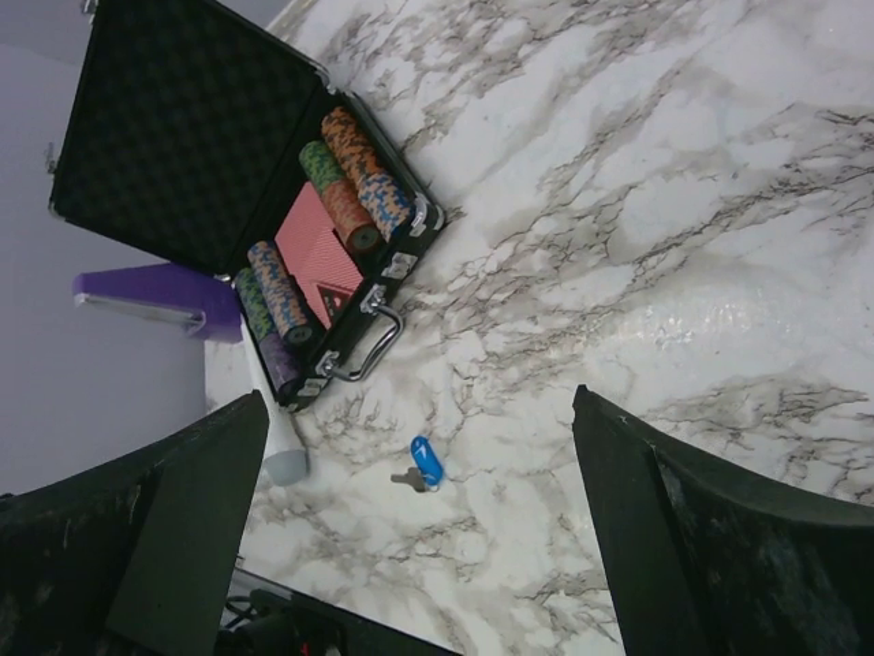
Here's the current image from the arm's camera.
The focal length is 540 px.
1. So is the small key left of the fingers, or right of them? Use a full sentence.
Horizontally, the small key is offset from the gripper to the left.
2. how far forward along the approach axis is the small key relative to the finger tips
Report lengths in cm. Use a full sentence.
The axial distance from the jaws to the small key is 13.5 centimetres.
